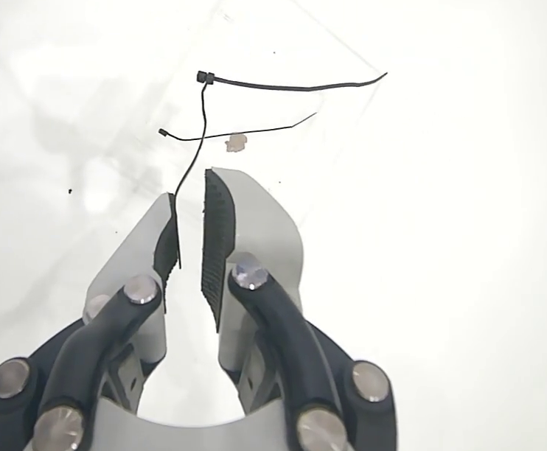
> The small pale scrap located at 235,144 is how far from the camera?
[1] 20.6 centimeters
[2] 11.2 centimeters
[1] 20.6 centimeters
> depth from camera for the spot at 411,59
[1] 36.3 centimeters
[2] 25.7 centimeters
[2] 25.7 centimeters
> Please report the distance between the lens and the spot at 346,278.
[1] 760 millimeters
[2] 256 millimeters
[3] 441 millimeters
[2] 256 millimeters
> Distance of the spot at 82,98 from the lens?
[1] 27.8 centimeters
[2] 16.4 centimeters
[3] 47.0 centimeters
[2] 16.4 centimeters
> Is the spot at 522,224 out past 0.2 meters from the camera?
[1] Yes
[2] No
[1] Yes
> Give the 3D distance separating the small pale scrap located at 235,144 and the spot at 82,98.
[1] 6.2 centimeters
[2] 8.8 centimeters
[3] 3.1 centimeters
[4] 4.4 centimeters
[2] 8.8 centimeters
